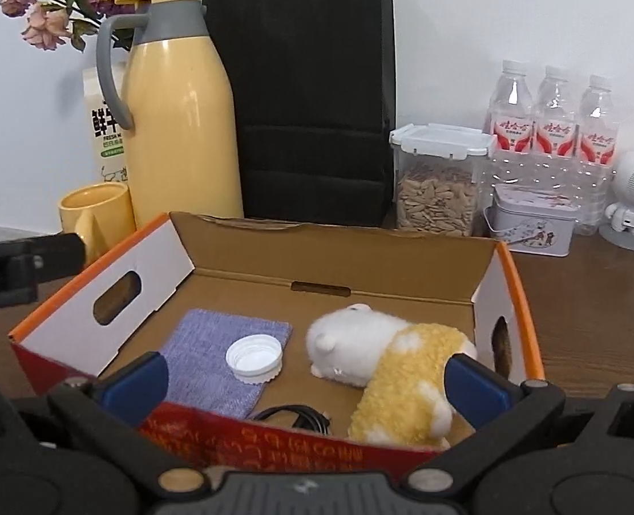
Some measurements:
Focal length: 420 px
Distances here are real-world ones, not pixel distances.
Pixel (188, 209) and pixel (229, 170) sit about 66 millimeters from each other.
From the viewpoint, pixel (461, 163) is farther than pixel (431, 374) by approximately 220 millimeters.
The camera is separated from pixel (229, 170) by 479 millimeters.
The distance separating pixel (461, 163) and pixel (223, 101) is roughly 275 millimeters.
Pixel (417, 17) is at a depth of 507 millimeters.
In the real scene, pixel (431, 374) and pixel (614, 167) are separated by 468 millimeters, point to point.
